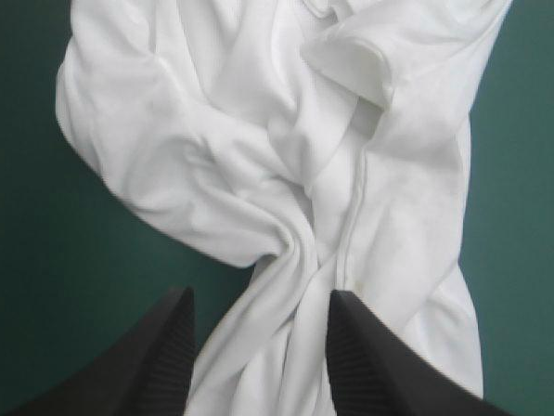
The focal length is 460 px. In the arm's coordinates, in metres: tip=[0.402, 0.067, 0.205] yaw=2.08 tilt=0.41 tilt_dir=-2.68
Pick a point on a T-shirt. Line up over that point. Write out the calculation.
T-shirt: pixel (266, 186)
Spot straight below the gripper: (253, 273)
Gap right in the image ≈ 0.006 m
Gap up in the image ≈ 0.046 m
Image right, in the arm's axes = (cos(yaw), sin(yaw)) = (cos(2.08), sin(2.08)) = (-0.487, 0.873)
Image up, in the arm's axes = (-sin(yaw), cos(yaw)) = (-0.873, -0.487)
Move = gap right × image right + gap up × image up = 0.006 × (-0.487, 0.873) + 0.046 × (-0.873, -0.487) = (-0.043, -0.017) m
Target = tip + move = (0.402, 0.067) + (-0.043, -0.017) = (0.359, 0.050) m
Length of the move = √((-0.043)² + (-0.017)²) = 0.046 m
Lined up before moving (within 0.02 m)? 0.046 ≥ 0.02, so no
